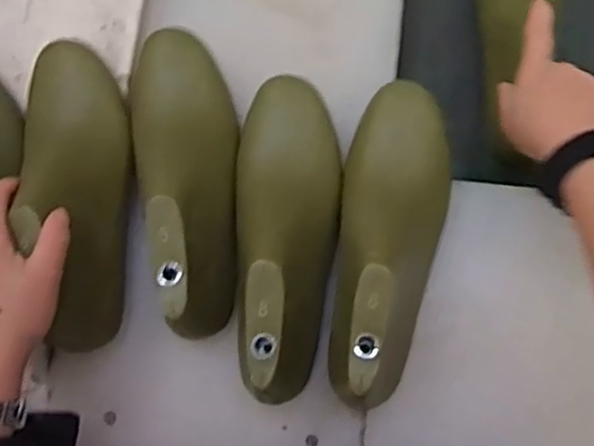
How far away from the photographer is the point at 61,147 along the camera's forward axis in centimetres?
53.4

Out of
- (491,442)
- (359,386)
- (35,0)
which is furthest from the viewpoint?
(35,0)

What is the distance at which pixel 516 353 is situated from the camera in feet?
1.649

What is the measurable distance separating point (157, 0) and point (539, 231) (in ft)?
1.265

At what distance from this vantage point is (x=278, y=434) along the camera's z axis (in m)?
0.515

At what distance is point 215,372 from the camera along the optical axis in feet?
1.715

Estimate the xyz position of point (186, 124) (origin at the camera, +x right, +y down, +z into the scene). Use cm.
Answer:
(-8.6, -7.7, 53.5)

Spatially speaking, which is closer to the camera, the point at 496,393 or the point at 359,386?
the point at 359,386

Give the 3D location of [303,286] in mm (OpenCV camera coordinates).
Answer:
(5, 45, 482)

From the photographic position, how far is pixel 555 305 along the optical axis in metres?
0.504

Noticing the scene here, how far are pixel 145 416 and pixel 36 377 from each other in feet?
0.291

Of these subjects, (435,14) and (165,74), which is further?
(435,14)

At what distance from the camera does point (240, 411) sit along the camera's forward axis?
1.707 ft

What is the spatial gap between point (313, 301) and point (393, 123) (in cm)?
14.7

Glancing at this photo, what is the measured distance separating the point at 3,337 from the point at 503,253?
36.3 cm

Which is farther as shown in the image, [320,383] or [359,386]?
[320,383]

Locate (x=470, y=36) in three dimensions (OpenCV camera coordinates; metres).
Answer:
(0.164, -0.176, 0.632)

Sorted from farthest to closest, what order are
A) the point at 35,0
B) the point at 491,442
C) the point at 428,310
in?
the point at 35,0
the point at 428,310
the point at 491,442

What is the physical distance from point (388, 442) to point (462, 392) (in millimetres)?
67

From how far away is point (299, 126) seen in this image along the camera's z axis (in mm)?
533

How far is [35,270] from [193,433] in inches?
6.86

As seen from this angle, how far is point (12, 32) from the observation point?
2.011ft

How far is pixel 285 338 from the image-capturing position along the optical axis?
0.452m
